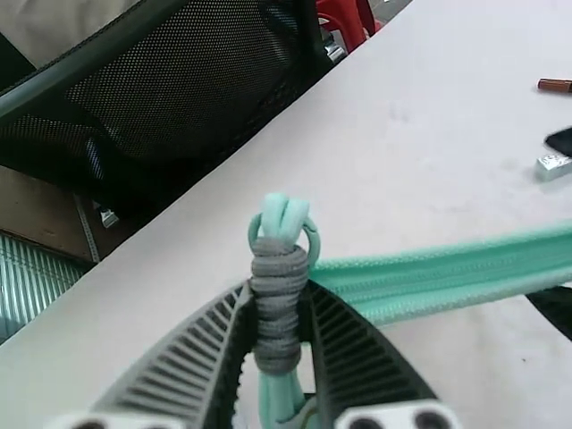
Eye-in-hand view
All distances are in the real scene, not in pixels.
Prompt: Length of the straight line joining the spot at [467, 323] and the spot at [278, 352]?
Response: 22.3 cm

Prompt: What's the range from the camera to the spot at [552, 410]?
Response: 25.1 cm

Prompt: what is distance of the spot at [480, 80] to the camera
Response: 37.6 cm

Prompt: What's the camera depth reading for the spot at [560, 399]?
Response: 25.2 cm

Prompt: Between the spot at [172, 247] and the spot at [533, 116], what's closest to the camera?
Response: the spot at [533, 116]

